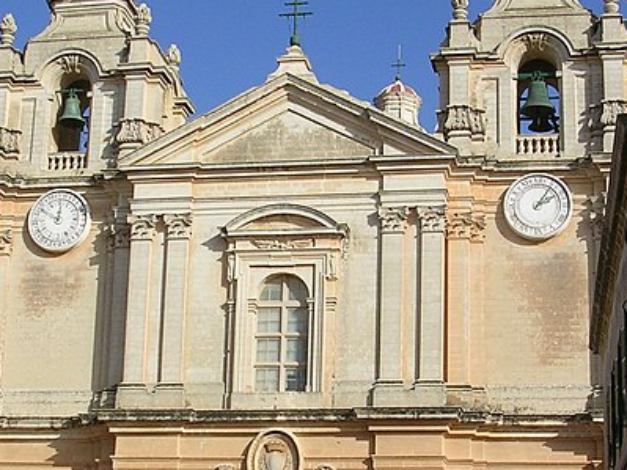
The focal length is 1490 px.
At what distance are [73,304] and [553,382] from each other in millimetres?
12634

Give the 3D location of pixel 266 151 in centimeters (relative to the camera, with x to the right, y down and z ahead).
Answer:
(-121, -214, 3874)

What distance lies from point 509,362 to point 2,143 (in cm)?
1497

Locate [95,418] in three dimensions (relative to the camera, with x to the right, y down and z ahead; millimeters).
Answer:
(-5403, 4551, 36961)

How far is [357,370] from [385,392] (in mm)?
1114

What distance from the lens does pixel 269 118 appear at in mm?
39035

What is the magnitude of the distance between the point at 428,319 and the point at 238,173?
20.8ft

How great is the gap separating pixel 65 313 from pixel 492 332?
11.2 meters

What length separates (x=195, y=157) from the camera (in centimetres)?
3887

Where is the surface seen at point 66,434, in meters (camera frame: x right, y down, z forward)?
(-6.24, 5.05, 37.78)

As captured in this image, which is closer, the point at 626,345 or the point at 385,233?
the point at 626,345

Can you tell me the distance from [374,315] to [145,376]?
592 centimetres

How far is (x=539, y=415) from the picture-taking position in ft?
116

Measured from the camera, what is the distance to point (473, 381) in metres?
36.1

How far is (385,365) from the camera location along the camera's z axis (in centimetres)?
3612

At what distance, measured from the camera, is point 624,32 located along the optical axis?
37.6 meters

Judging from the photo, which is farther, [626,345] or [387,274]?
[387,274]

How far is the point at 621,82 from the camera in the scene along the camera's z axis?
37.1 meters

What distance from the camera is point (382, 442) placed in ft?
116

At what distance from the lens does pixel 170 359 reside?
122 ft

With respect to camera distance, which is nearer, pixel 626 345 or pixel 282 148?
pixel 626 345
